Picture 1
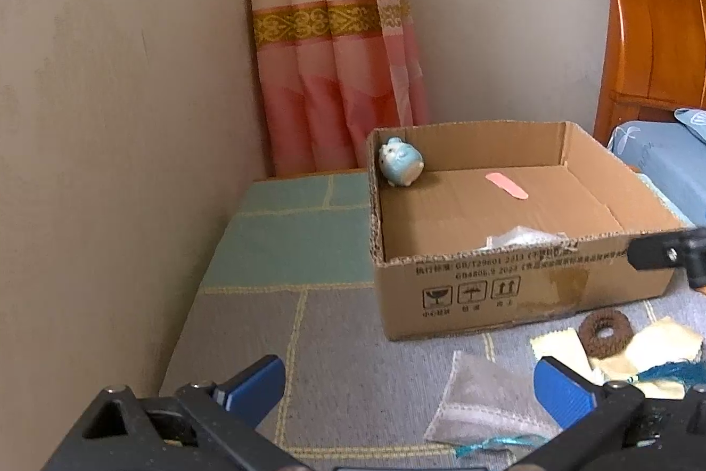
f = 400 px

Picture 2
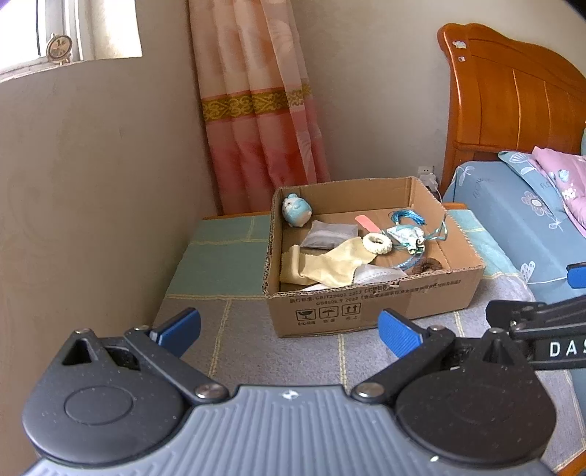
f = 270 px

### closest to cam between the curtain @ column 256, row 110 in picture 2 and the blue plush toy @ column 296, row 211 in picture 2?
blue plush toy

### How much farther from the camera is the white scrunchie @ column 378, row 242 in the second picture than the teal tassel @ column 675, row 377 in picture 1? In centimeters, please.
16

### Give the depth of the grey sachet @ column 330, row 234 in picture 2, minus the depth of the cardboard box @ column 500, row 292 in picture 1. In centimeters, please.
13

